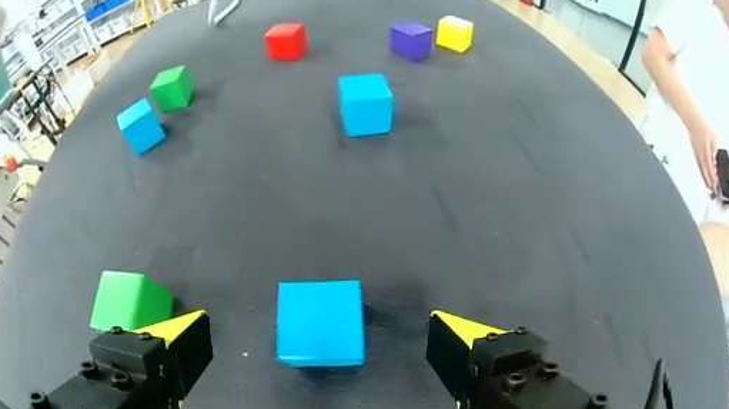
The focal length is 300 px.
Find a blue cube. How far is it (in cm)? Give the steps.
Pixel: (318, 322)
Endpoints: (276, 325), (365, 323)
Size in the image = √((365 − 276)² + (325 − 323)²) = 89 px
Actual size ≈ 3.1 cm
Depth = focal length × actual size / size in the image = 300 × 3.1 / 89 = 10.4 cm
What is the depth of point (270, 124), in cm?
21.2
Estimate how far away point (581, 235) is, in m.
0.138
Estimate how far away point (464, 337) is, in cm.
7.5
